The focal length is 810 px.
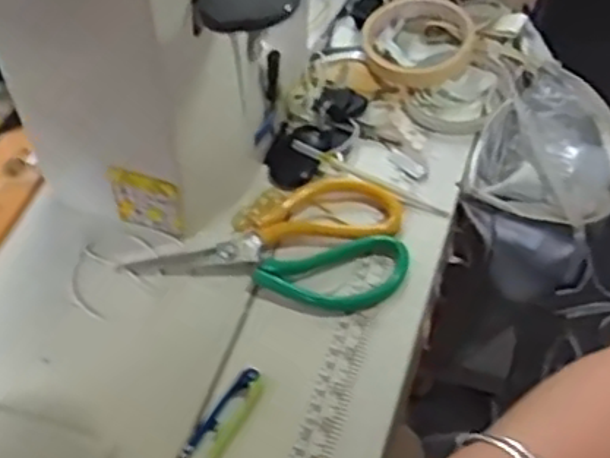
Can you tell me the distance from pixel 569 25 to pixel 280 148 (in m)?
1.21

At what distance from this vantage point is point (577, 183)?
59.9 centimetres

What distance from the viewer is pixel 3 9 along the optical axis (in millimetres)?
462

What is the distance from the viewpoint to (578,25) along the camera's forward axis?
1636 mm

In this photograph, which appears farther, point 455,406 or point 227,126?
point 455,406

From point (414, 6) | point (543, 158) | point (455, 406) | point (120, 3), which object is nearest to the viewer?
point (120, 3)

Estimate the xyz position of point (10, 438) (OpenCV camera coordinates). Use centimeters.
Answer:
(-17.3, 12.3, 48.3)

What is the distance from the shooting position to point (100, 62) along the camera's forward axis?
476 millimetres

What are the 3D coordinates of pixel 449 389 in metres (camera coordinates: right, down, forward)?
(0.211, 0.234, 1.169)

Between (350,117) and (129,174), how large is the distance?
0.18m

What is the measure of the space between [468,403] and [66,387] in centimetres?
79.2

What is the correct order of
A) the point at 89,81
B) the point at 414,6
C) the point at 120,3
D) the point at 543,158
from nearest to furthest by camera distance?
the point at 120,3 → the point at 89,81 → the point at 543,158 → the point at 414,6

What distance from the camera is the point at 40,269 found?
549 mm

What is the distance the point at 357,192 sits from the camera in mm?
585

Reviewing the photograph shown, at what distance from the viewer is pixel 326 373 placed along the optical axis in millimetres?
507

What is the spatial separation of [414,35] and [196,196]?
25.0 cm

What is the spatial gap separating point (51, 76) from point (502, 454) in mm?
338

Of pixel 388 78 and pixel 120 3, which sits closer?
pixel 120 3

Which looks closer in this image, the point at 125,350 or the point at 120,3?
the point at 120,3

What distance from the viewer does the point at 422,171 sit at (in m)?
0.59

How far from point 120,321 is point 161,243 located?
0.07 metres

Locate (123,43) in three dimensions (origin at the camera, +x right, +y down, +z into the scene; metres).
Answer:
(-0.099, -0.102, 0.454)

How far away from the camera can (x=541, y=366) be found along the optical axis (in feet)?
4.25
